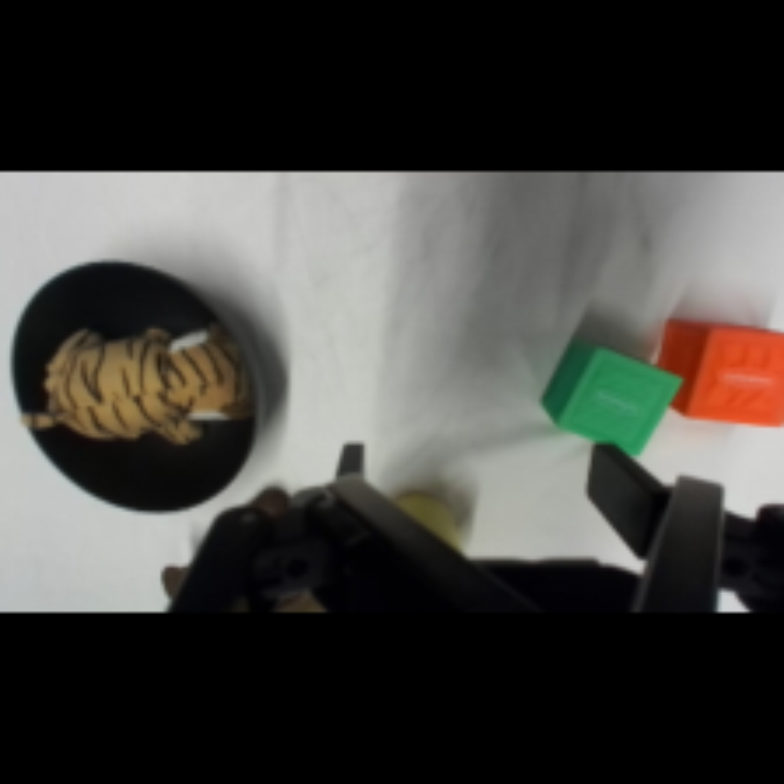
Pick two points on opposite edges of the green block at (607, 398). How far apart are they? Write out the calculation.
True size ~ 5.6 cm
Opposite edges: (591, 440), (625, 356)
Size in pixels = sqrt((625 - 591)**2 + (440 - 356)**2) = 91 px
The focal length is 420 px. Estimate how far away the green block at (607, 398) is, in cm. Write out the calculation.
Depth = focal length * true size / size in pixels = 420 * 5.6 / 91 = 25.8 cm
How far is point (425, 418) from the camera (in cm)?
33.1
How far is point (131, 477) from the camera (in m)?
0.328
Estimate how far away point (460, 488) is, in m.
0.341
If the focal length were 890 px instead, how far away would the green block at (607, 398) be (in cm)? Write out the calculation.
Depth = focal length * true size / size in pixels = 890 * 5.6 / 91 = 54.8 cm
